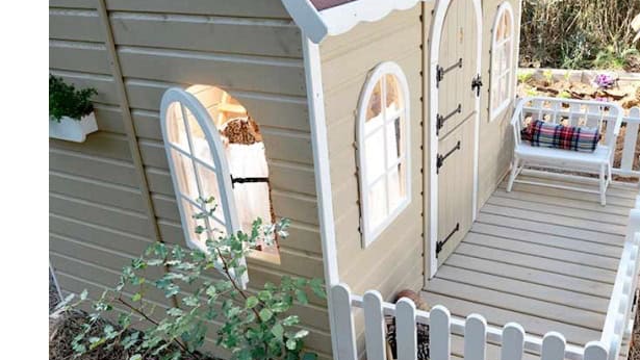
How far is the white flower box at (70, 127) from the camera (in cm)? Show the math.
Endpoints: (49, 133), (98, 125)
Actual size ≈ 29.4 cm
Size in the image = √((98 − 49)² + (133 − 125)²) = 50 px
Focal length ≈ 560 px
Distance from the camera = focal length × actual size ÷ size in the image = 560 × 29.4 ÷ 50 = 329.3 cm
